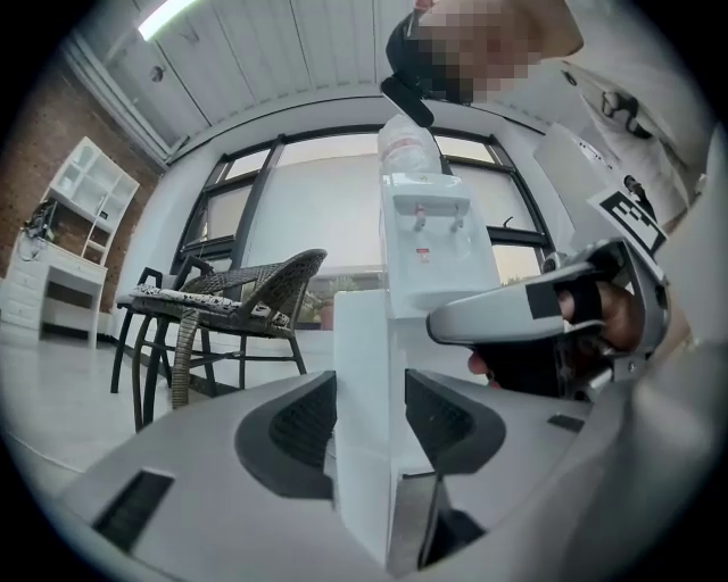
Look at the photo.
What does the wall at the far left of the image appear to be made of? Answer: The wall at the far left appears to be made of brick.
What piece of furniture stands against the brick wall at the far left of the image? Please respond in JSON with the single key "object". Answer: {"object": "white desk with shelves"}
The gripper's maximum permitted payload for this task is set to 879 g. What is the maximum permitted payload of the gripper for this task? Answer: The maximum permitted payload of the gripper for this task is 879 g.
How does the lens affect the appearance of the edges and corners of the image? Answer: The wide-angle lens curves the scene noticeably and leaves the corners of the image dark.
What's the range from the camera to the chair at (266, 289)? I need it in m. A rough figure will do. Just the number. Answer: 0.3
